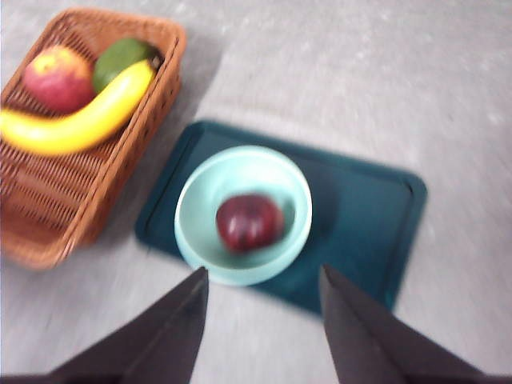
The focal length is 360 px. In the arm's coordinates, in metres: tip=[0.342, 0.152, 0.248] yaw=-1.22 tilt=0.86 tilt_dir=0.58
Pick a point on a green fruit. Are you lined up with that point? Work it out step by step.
Green fruit: pixel (121, 58)
Going straight down, the gripper lands at: (325, 333)
Offset right in the picture ≈ -0.194 m
Offset up in the picture ≈ 0.275 m
Picture right, in the arm's axes = (cos(yaw), sin(yaw)) = (cos(-1.22), sin(-1.22)) = (0.344, -0.939)
Picture up, in the arm's axes = (-sin(yaw), cos(yaw)) = (0.939, 0.344)
Move = offset right · picture right + offset up · picture up = -0.194 · (0.344, -0.939) + 0.275 · (0.939, 0.344) = (0.191, 0.277) m
New position = tip + move = (0.342, 0.152) + (0.191, 0.277) = (0.533, 0.429) m
Distance to move = √(0.191² + 0.277²) = 0.336 m
Lined up (within 0.02 m)? 0.336 ≥ 0.02, so no
